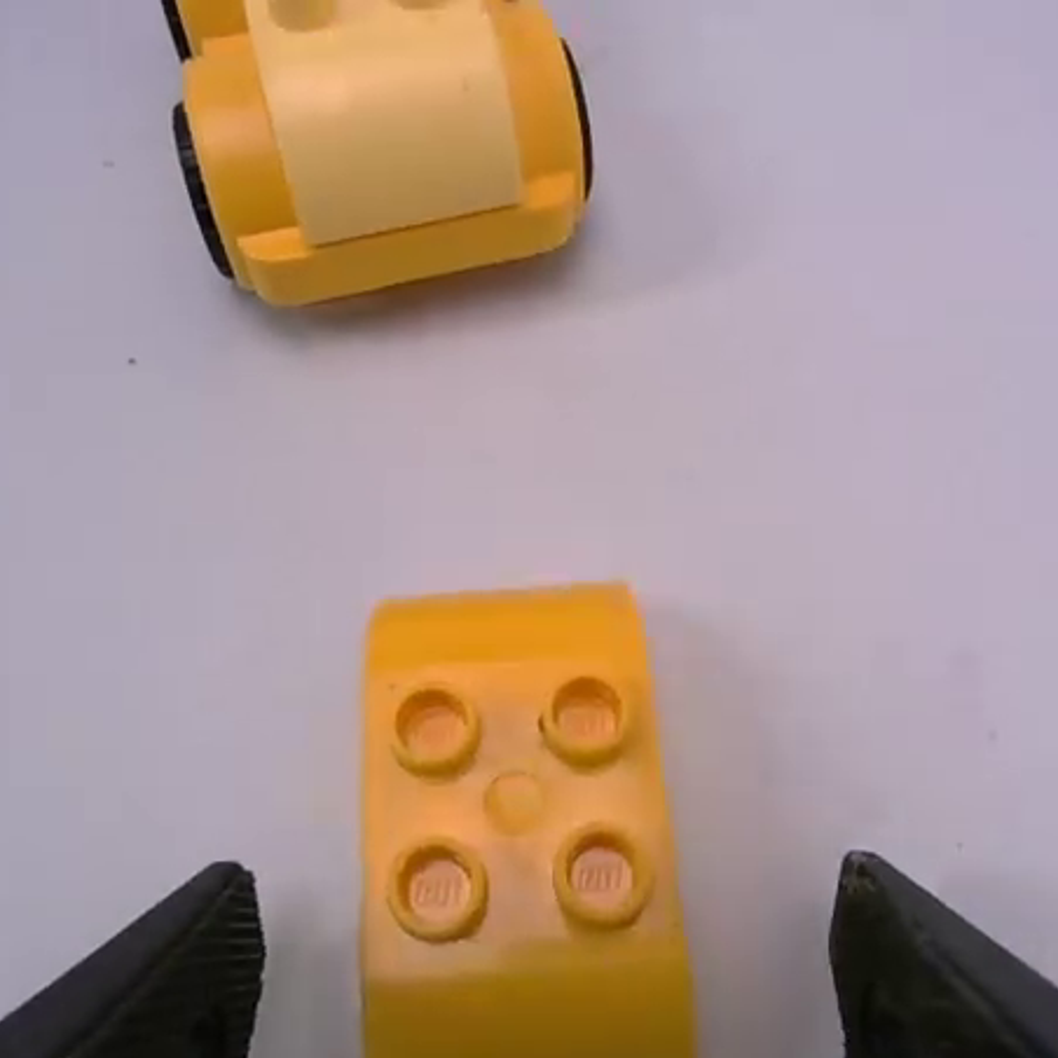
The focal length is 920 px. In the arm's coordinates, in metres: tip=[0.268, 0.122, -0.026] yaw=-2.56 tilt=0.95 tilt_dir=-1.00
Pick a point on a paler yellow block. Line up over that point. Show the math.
Paler yellow block: at (525, 960)
Where the gripper would land: (543, 909)
Offset right in the picture ≈ -0.002 m
Offset up in the picture ≈ -0.006 m
Picture right, in the arm's axes = (cos(yaw), sin(yaw)) = (cos(-2.56), sin(-2.56)) = (-0.836, -0.549)
Picture up, in the arm's axes = (-sin(yaw), cos(yaw)) = (0.549, -0.836)
Move = offset right × picture right + offset up × picture up = -0.002 × (-0.836, -0.549) + (-0.006) × (0.549, -0.836) = (-0.002, 0.006) m
New position = tip + move = (0.268, 0.122) + (-0.002, 0.006) = (0.266, 0.128) m
Distance to move = √((-0.002)² + 0.006²) = 0.006 m
Lined up before moving (within 0.02 m)? 0.006 < 0.02, so yes
